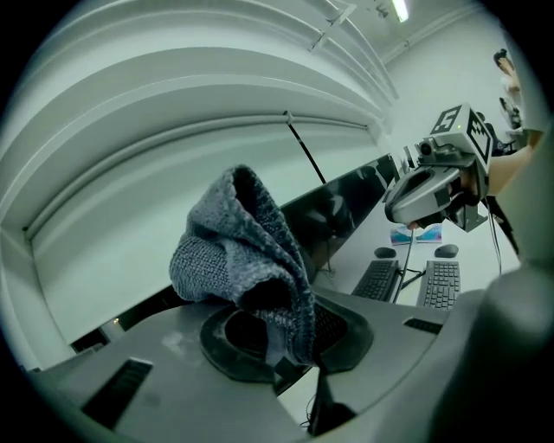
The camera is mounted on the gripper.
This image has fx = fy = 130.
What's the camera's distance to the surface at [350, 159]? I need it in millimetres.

1043

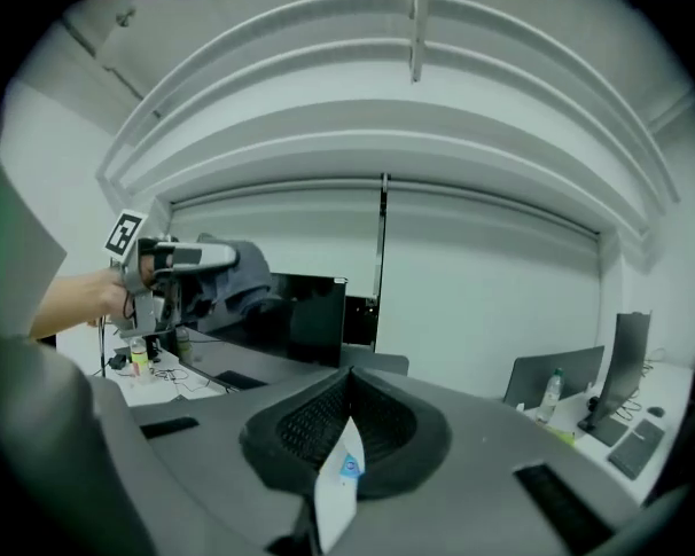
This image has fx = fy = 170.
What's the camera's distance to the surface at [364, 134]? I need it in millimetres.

644

